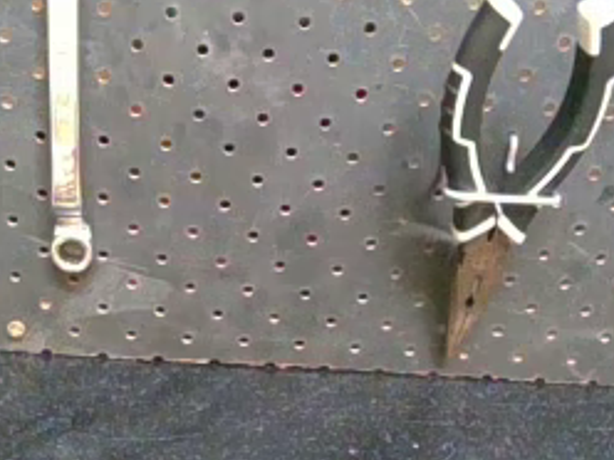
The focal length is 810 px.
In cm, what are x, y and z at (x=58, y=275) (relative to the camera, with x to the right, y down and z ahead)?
(-11.1, 2.1, 34.9)

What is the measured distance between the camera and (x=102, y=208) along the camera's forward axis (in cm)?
33.9

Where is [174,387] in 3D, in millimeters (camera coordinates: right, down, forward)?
(-60, 71, 355)

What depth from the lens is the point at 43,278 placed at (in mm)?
349

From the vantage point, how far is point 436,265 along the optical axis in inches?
14.31

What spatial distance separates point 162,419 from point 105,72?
146 millimetres

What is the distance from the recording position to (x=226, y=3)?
1.027ft

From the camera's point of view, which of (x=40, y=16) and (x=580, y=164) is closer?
(x=40, y=16)

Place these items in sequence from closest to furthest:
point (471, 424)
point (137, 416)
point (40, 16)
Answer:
point (40, 16) → point (137, 416) → point (471, 424)

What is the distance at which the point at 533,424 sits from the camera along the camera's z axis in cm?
36.3

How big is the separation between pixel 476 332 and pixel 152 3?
205 mm

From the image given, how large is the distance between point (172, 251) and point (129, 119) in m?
0.06

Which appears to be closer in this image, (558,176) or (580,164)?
(558,176)

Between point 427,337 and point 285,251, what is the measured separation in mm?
80

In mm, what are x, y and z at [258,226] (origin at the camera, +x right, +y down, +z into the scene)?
(-22, -1, 349)

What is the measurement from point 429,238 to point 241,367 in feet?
0.34

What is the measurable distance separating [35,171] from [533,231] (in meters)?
0.22

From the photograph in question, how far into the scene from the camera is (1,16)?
1.006 ft

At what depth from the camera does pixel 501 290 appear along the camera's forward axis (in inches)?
14.60

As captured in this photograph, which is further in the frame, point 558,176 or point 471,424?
point 471,424

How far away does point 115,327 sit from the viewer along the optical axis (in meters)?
0.36

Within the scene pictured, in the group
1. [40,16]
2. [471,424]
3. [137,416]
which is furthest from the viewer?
[471,424]

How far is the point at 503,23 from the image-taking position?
0.28 m
